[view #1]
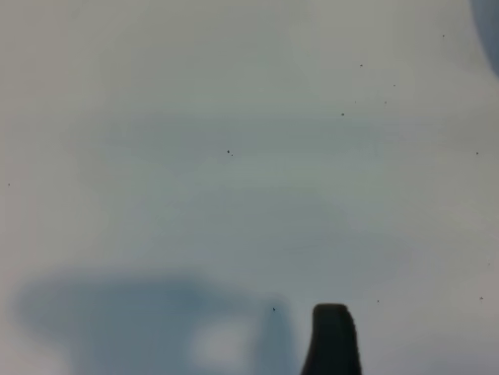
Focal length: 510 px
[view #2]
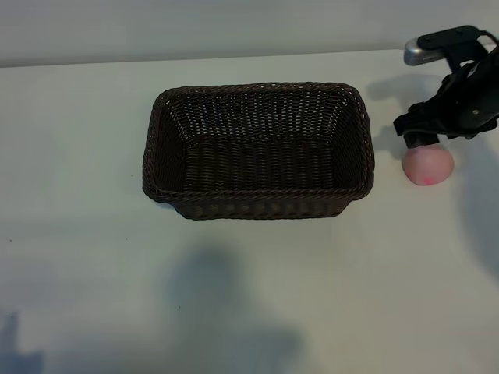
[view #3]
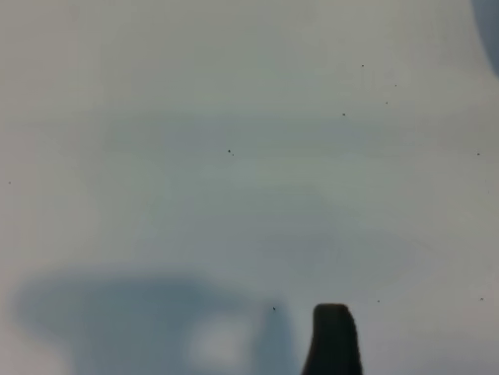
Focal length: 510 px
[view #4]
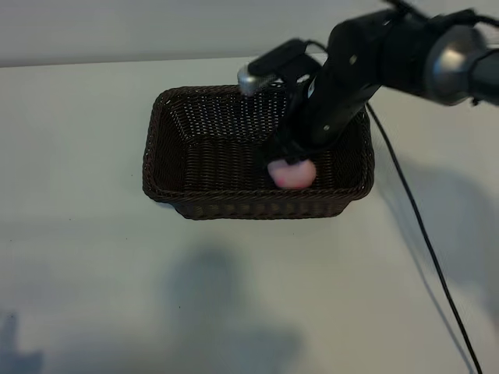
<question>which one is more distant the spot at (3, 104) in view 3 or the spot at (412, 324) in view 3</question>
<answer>I'd go with the spot at (3, 104) in view 3.</answer>
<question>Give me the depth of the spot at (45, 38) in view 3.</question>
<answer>462 millimeters.</answer>
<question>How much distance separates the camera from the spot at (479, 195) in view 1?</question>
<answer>The depth is 378 millimeters.</answer>
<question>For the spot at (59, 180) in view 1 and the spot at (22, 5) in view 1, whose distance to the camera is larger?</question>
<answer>The spot at (22, 5) in view 1 sits farther back.</answer>
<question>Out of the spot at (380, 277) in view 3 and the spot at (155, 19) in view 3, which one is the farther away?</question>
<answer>Farther: the spot at (155, 19) in view 3</answer>
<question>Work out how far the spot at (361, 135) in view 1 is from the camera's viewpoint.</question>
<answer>The camera is 405 millimeters from the spot at (361, 135) in view 1.</answer>
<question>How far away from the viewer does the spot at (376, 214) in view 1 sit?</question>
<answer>Somewhere near 374 millimeters.</answer>
